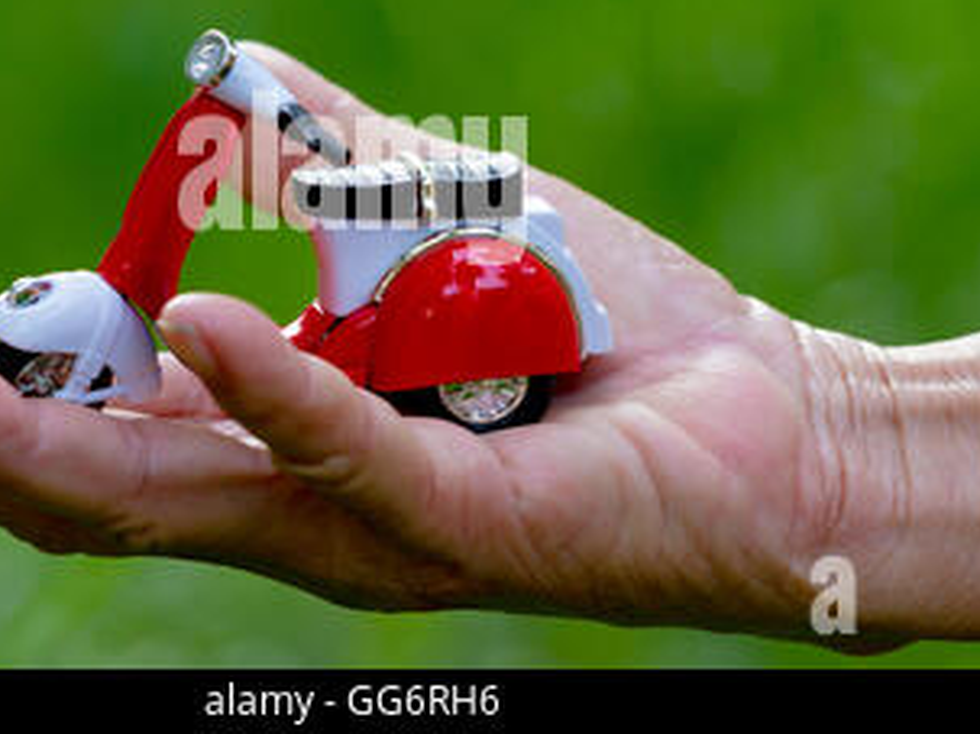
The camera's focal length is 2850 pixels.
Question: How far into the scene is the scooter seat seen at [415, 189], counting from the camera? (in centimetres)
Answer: 46.7 centimetres

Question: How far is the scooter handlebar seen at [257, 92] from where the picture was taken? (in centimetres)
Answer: 46.3 centimetres

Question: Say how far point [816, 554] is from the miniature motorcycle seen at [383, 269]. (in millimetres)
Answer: 84 millimetres

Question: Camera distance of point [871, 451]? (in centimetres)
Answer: 48.1 centimetres

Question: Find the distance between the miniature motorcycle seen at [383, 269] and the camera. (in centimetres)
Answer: 46.4 centimetres

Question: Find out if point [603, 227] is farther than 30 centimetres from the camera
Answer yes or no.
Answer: yes

